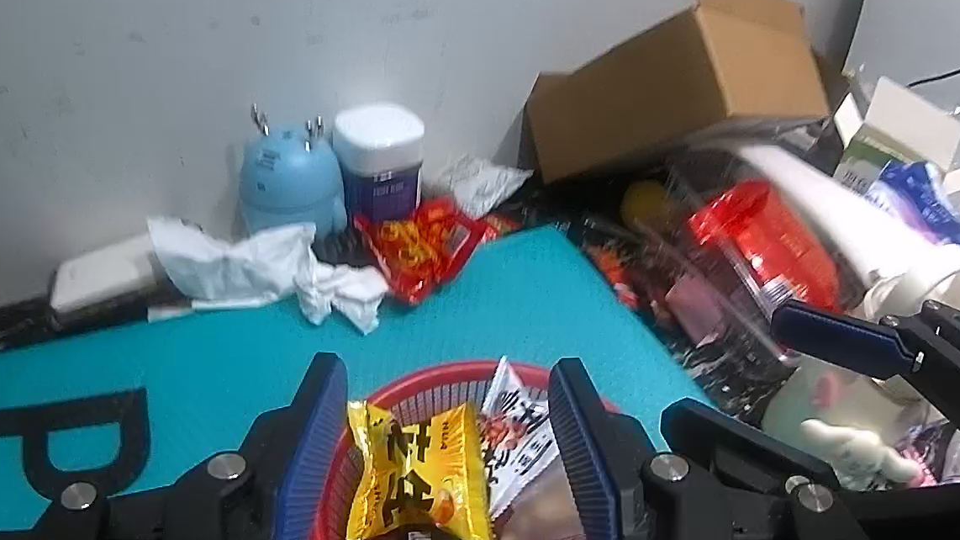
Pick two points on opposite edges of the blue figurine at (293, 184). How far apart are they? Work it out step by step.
Physical size ≈ 7.6 cm
Edge pixels: (291, 224), (298, 125)
Size in the image = √((298 - 291)² + (224 - 125)²) = 99 px
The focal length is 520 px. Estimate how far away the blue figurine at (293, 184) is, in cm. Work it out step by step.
Distance from the camera = focal length · physical size / size in the image = 520 · 7.6 / 99 = 39.9 cm
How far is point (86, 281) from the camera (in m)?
0.347
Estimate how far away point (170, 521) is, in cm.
6.1
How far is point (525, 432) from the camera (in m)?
0.254
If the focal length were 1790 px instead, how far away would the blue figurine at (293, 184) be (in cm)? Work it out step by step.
Distance from the camera = focal length · physical size / size in the image = 1790 · 7.6 / 99 = 137.4 cm
